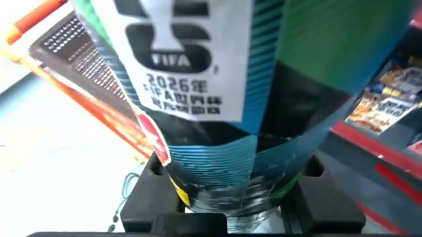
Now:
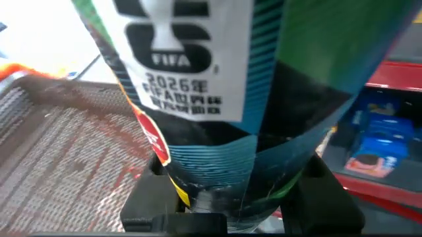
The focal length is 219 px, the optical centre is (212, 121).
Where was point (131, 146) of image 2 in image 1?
hidden
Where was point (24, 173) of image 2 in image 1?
hidden
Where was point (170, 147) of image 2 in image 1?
on the gripper
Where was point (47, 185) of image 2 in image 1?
hidden
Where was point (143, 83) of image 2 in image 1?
on the gripper
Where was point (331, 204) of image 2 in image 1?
on the gripper
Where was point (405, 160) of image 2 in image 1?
out of view
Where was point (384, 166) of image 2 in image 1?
out of view
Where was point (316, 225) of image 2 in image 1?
on the gripper
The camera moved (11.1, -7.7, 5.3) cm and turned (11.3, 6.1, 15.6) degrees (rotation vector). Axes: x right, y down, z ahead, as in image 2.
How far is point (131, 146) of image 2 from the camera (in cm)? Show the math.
Match in image 1: hidden, so can't triangulate
Depth ~ 46.3 cm
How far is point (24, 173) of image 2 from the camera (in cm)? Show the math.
Match in image 1: hidden, so can't triangulate
Depth ~ 45.4 cm
